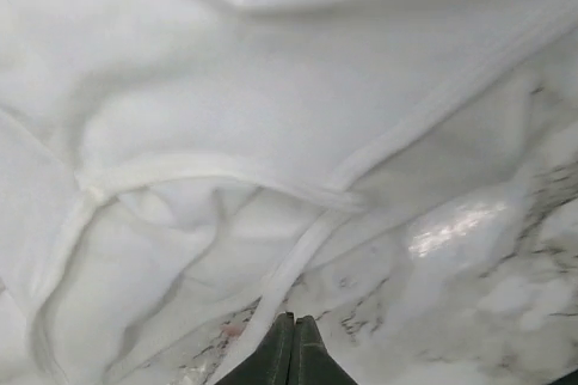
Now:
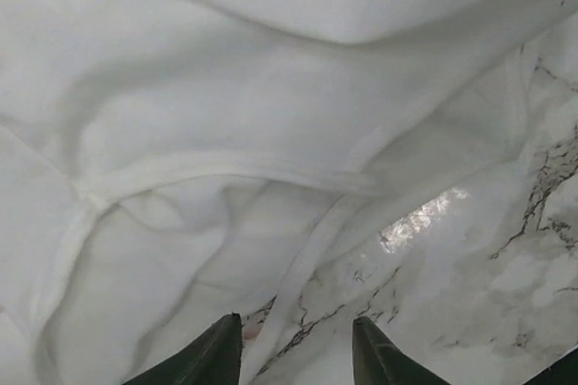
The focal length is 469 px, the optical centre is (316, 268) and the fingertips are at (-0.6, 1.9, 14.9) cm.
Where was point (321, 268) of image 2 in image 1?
[308, 273]
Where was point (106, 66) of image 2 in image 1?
[110, 65]
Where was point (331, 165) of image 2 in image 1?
[317, 180]
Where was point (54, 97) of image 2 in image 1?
[59, 92]
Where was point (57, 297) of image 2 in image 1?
[55, 280]
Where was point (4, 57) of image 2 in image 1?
[17, 54]
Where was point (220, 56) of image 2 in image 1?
[218, 61]
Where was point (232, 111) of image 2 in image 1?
[227, 116]
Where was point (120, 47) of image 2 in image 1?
[124, 48]
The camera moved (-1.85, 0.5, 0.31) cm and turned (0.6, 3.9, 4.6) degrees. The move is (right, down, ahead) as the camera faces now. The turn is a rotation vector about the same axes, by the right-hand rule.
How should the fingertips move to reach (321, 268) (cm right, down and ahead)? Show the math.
Match in image 1: (308, 273)
Lens distortion: small
Without the rotation = (308, 273) rotated by (-0.6, -3.9, -4.6) degrees = (277, 280)
Parallax in x = 277 - 321 = -44 px
Pixels from centre = 277 - 316 = -39 px
Depth = (focal length * move right - pixels from centre * move ahead) / parallax = (469 * (-1.85) - (-39) * 0.31) / (-44) = (-867.65 - (-12.09)) / (-44) = -855.56 / (-44) = 19.4 cm
Right of the camera = (x - centre x) * depth / focal length = (321 - 316) * 19.4 / 469 = 0.2 cm
Down from the camera = (y - centre y) * depth / focal length = (268 - 268) * 19.4 / 469 = 0.0 cm
From the fingertips = (right, down, depth) - fingertips = (0.2, 0.0, 19.4) - (-0.6, 1.9, 14.9) = (0.8, -1.9, 4.5) cm
Between the fingers? no
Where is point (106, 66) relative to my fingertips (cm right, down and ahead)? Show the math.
Match in image 1: (110, 65)
Lens distortion: small
Without the rotation = (110, 65) rotated by (-0.6, -3.9, -4.6) degrees = (56, 83)
Parallax in x = 56 - 106 = -50 px
Pixels from centre = 56 - 316 = -260 px
Depth = (focal length * move right - pixels from centre * move ahead) / parallax = (469 * (-1.85) - (-260) * 0.31) / (-50) = (-867.65 - (-80.6)) / (-50) = -787.05 / (-50) = 15.7 cm
Right of the camera = (x - centre x) * depth / focal length = (106 - 316) * 15.7 / 469 = -7.0 cm
Down from the camera = (y - centre y) * depth / focal length = (66 - 268) * 15.7 / 469 = -6.8 cm
From the fingertips = (right, down, depth) - fingertips = (-7.0, -6.8, 15.7) - (-0.6, 1.9, 14.9) = (-6.4, -8.7, 0.8) cm
Between the fingers? no
